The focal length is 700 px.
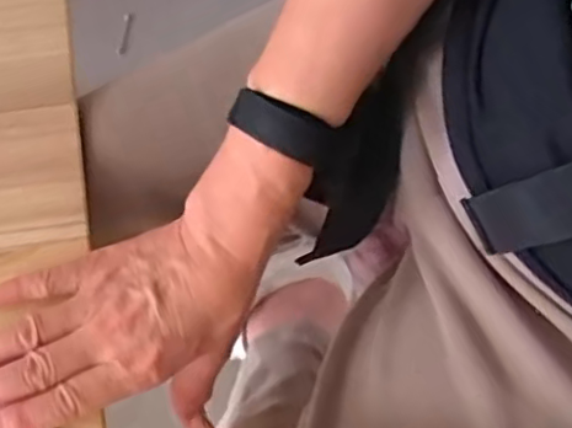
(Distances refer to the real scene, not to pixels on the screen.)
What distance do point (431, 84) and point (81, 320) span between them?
231 millimetres

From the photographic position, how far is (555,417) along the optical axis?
390mm

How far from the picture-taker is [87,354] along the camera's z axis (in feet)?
1.264

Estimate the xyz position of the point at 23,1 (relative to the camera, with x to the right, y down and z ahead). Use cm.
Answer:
(-18.7, -15.1, 46.8)

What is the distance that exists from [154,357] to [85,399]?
4.3cm

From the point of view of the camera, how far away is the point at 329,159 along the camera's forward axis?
39.3cm

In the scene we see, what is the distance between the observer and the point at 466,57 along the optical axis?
1.232 ft

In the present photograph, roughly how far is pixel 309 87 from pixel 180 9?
78.0cm

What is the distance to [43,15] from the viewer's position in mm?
467

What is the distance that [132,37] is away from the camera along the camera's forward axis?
3.464 feet

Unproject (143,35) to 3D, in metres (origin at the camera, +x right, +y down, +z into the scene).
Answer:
(-0.224, -0.281, 1.062)

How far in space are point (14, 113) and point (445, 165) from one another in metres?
0.273

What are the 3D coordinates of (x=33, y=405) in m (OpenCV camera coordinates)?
(-0.136, 0.102, 0.378)

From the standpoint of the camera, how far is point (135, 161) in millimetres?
469

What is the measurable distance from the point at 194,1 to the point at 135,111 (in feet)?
2.203

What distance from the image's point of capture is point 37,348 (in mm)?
383

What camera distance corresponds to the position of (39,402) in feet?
1.243
